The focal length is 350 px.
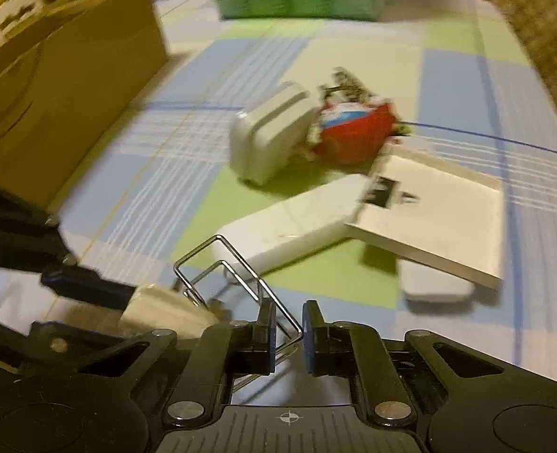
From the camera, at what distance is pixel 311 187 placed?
0.254 m

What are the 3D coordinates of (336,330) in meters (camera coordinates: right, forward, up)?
(0.016, 0.096, -0.029)

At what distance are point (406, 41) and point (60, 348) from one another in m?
0.469

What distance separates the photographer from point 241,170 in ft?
0.817

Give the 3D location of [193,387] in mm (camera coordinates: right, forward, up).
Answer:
(-17, 65, -32)

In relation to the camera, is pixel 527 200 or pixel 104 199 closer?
pixel 527 200

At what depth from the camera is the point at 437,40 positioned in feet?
1.263

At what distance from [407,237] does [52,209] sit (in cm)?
30.5

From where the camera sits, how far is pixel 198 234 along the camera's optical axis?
0.242 m

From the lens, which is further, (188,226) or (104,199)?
(104,199)

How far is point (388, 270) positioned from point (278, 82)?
0.812 feet

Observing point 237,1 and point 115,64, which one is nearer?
point 115,64

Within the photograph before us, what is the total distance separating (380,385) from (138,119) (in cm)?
37.2

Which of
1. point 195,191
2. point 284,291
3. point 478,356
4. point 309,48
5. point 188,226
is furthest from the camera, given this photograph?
point 309,48

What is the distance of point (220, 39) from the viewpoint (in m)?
0.465

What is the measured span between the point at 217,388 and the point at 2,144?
291 mm

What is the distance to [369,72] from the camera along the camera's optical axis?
34.6 cm

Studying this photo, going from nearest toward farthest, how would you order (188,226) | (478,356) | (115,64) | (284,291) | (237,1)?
(478,356) → (284,291) → (188,226) → (115,64) → (237,1)

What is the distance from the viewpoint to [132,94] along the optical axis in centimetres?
38.9

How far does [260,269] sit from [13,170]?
23.7cm

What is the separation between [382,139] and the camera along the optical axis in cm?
24.3

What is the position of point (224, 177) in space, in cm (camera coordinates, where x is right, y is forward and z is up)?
(-4.2, 27.4, 3.8)

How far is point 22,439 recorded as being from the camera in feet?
0.130
